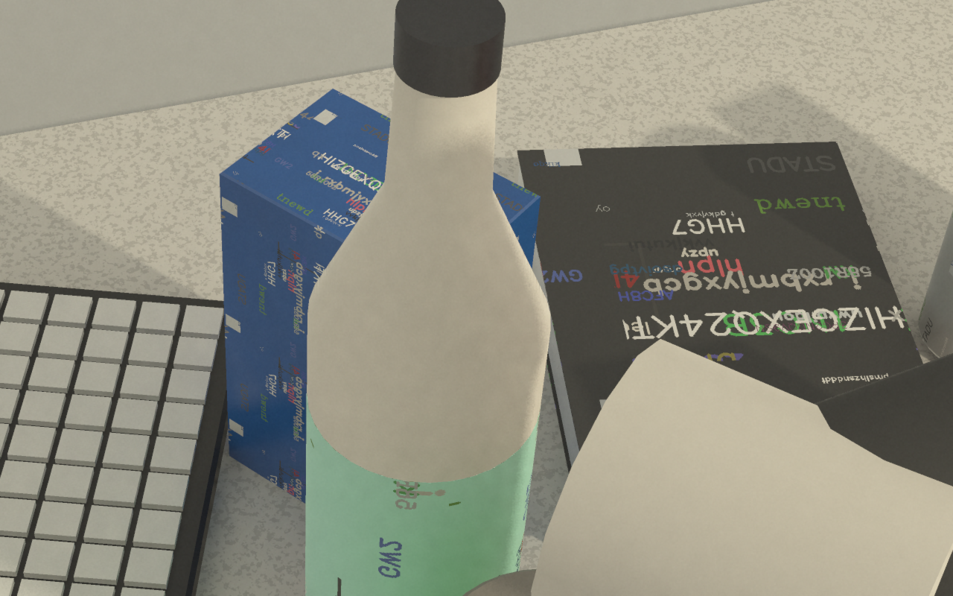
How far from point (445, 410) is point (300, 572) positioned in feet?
0.671

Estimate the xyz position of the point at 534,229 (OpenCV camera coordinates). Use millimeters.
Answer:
(21, -25, 707)

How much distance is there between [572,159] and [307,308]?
0.239m

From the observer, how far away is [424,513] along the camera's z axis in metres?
0.614

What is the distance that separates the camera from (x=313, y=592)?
2.224 ft

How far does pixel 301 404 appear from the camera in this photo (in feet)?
2.449

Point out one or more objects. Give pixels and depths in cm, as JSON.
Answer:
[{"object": "bottle", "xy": [426, 341], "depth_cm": 57.1}]

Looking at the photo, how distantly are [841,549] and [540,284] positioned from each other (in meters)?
0.557

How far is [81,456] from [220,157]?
0.211 metres

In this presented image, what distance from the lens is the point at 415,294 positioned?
566 mm

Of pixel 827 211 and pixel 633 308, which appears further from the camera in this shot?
pixel 827 211

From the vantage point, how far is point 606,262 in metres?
0.861

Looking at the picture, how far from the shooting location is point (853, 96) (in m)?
1.004

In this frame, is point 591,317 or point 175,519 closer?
point 175,519

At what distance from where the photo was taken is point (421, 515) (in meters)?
0.615

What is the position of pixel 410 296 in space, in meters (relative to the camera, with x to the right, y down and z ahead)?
(-0.019, 0.000, 0.567)

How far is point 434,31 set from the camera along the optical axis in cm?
51.9

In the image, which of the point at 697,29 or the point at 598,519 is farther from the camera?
the point at 697,29
